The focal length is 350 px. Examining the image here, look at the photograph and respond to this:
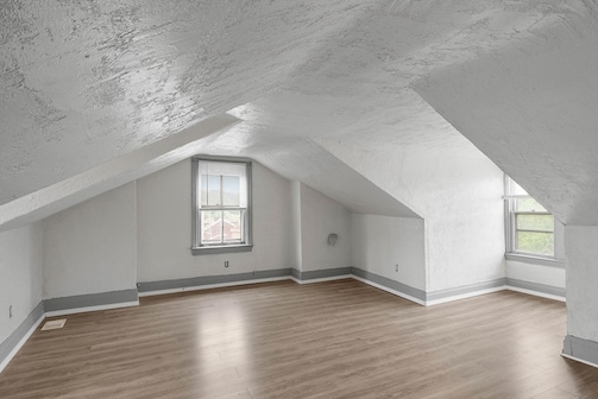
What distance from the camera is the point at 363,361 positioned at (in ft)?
10.3

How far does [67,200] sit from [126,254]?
1.67m

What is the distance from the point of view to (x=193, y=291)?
592 centimetres

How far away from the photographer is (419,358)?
315 centimetres

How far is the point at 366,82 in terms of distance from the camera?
2222 mm

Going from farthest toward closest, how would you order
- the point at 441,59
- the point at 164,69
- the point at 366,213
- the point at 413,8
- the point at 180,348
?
the point at 366,213 → the point at 180,348 → the point at 441,59 → the point at 413,8 → the point at 164,69

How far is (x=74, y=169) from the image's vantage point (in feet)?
5.56

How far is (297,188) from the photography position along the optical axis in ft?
21.0

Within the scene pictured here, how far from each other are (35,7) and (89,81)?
366 millimetres

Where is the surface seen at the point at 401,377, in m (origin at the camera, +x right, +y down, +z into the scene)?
(0.84, 1.45, 2.83)

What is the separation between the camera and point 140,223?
5805 millimetres

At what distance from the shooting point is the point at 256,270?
6.49 meters

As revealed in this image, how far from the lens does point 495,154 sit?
2.55m

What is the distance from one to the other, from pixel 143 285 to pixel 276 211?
2.48 metres

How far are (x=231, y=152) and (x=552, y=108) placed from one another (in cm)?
464

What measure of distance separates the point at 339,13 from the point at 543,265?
5160 millimetres

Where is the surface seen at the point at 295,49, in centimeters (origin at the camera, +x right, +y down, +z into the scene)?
(-1, -64, 151)

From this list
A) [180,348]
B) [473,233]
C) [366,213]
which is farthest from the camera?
[366,213]

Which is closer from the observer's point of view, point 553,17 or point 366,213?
point 553,17

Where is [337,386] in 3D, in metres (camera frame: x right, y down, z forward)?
(0.31, 1.46, 2.74)

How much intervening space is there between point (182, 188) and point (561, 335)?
18.3ft

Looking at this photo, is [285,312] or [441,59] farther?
[285,312]

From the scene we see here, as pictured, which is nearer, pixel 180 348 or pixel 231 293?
pixel 180 348
